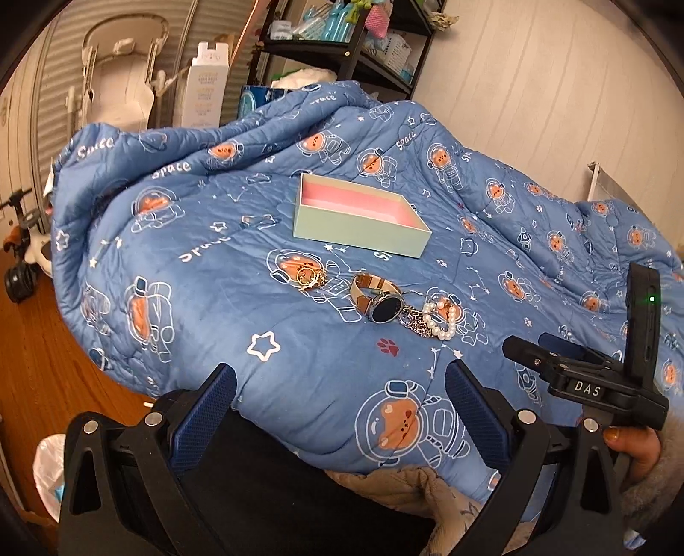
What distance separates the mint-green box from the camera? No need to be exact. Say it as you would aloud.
Thirty-six centimetres.
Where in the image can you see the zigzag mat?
Not in the image.
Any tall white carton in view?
Yes.
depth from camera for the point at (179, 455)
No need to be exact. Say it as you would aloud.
Six centimetres.
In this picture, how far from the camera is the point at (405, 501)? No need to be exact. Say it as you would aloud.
Fourteen centimetres.
